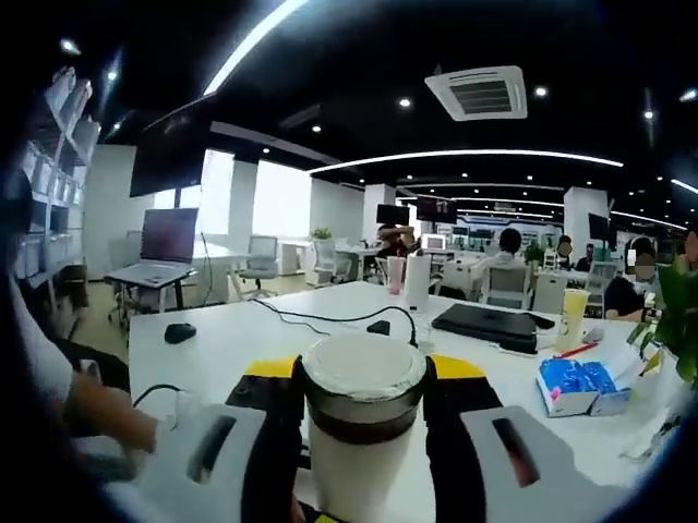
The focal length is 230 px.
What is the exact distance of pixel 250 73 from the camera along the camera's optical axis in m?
1.925

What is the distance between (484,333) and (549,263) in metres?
2.510

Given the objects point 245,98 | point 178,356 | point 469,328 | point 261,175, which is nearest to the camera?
point 178,356

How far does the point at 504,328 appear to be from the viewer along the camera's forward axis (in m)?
0.571

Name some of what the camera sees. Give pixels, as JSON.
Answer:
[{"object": "lid", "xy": [363, 382]}]

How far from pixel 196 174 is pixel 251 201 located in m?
4.514

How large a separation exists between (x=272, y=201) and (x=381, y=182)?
3063 millimetres

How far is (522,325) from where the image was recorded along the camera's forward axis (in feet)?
1.916

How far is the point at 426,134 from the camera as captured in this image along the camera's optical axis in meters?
3.429

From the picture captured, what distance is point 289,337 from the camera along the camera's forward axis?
0.555 metres

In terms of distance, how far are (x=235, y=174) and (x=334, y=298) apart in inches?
178.66

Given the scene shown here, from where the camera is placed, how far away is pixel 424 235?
3110 mm

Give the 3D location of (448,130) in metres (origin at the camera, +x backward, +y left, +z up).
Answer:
(-3.127, -1.389, 1.967)

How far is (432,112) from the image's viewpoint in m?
2.723

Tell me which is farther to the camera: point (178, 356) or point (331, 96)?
point (331, 96)

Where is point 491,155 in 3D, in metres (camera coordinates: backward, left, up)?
(-3.686, -2.520, 1.904)

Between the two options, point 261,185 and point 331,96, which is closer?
point 331,96

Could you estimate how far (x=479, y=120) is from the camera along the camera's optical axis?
2.600 m
